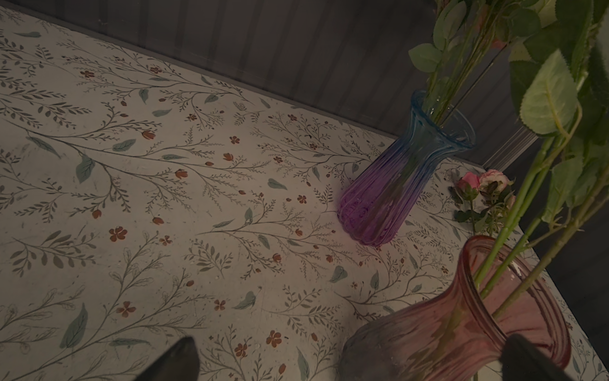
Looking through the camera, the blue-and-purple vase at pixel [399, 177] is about 40.2 cm away.
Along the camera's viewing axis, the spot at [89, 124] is 43.8 cm out.
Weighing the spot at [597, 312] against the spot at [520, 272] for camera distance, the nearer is the spot at [520, 272].
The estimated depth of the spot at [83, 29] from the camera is 56.9 cm.
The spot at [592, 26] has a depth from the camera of 16.7 cm.
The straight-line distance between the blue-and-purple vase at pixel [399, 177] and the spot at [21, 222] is 40.3 cm.
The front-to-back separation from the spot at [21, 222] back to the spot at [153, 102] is 16.2 cm.
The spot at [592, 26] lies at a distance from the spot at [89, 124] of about 52.7 cm.
